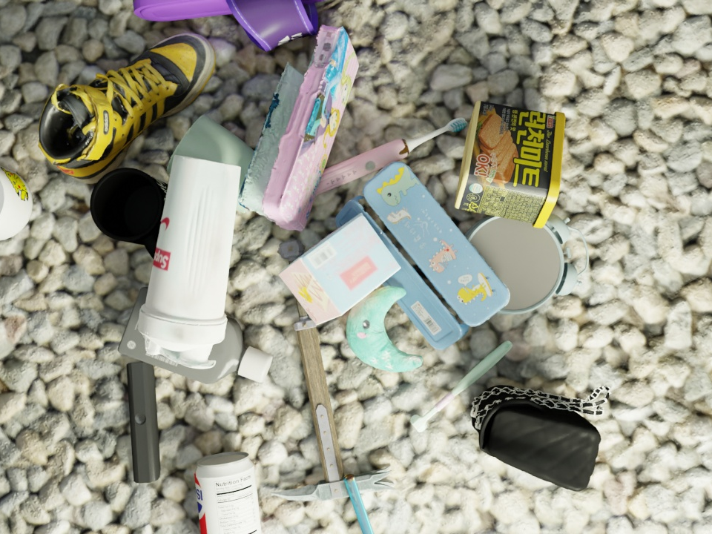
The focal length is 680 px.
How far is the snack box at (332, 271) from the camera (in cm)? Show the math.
Edge pixels: (299, 304), (383, 241)
Real span ≈ 11.9 cm
Span in pixels = √((383 - 299)² + (304 - 241)²) = 105 px
Depth = focal length × real span / span in pixels = 680 × 11.9 / 105 = 77.1 cm
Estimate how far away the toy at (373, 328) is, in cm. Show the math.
Edge pixels: (388, 285), (388, 372)
Real span ≈ 10.2 cm
Span in pixels = 372 - 285 = 87 px
Depth = focal length × real span / span in pixels = 680 × 10.2 / 87 = 79.7 cm
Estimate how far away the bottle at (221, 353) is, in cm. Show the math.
Edge pixels: (128, 319), (268, 370)
Real span ≈ 17.8 cm
Span in pixels = √((268 - 128)² + (370 - 319)²) = 149 px
Depth = focal length × real span / span in pixels = 680 × 17.8 / 149 = 81.2 cm
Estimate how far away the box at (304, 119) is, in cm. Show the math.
Edge pixels: (340, 27), (272, 221)
Real span ≈ 23.7 cm
Span in pixels = √((340 - 272)² + (221 - 27)²) = 206 px
Depth = focal length × real span / span in pixels = 680 × 23.7 / 206 = 78.2 cm
